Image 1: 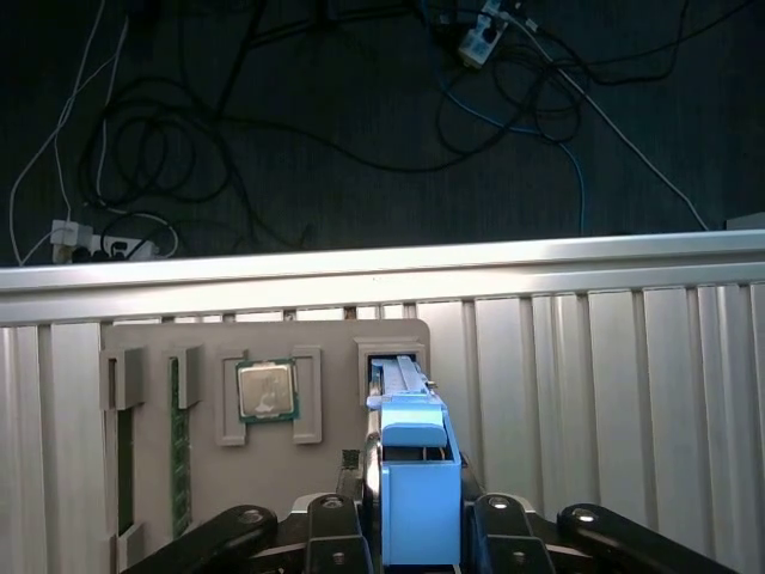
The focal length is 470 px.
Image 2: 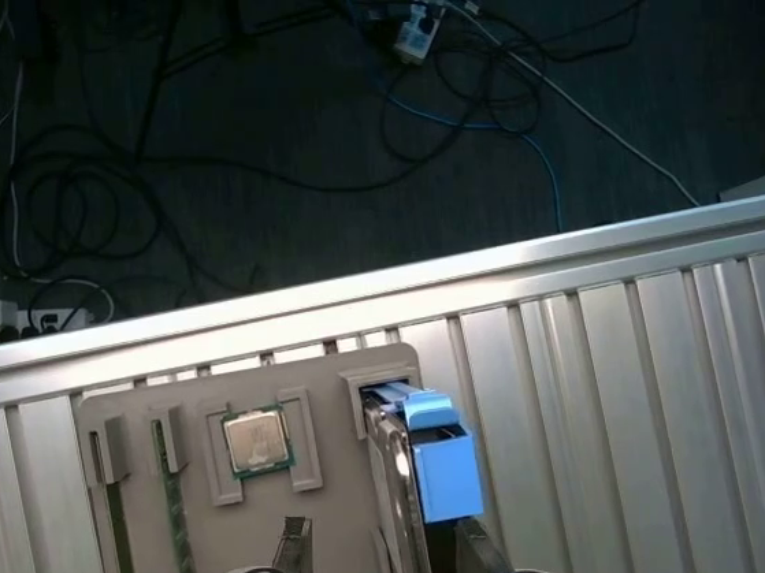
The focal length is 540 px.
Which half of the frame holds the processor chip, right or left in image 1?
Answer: Left.
